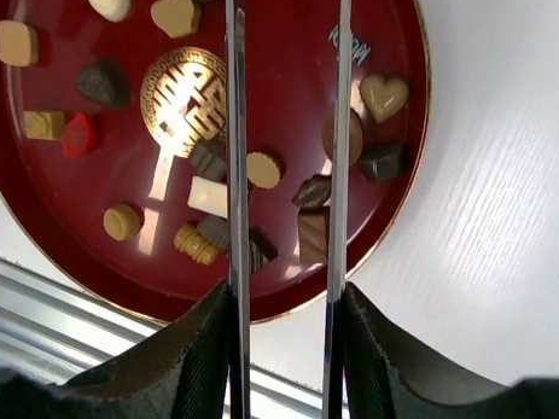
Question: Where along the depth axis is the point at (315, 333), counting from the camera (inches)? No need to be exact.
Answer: Around 13in

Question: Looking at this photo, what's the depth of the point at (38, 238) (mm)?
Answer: Around 341mm

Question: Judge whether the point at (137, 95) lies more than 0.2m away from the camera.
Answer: Yes

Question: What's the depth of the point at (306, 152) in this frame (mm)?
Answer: Around 304mm

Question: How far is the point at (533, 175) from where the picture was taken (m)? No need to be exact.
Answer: Around 0.28m

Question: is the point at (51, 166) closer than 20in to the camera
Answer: Yes

